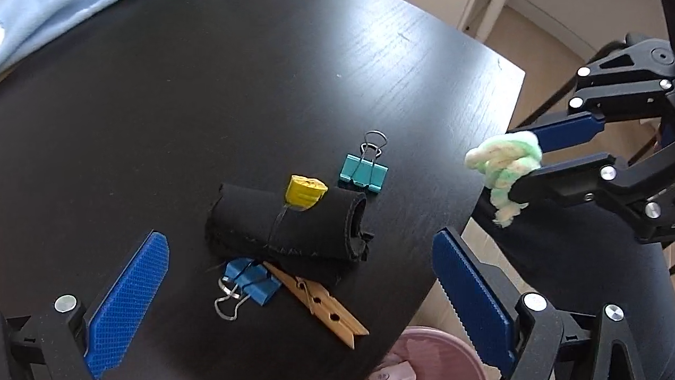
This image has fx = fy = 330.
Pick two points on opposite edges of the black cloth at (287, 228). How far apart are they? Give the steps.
Physical size ≈ 6.7 cm
Opposite edges: (210, 213), (366, 244)
Size in the image = √((366 − 210)² + (244 − 213)²) = 159 px
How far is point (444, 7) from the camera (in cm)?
91.2
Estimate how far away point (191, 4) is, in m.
0.294
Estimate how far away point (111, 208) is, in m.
0.169
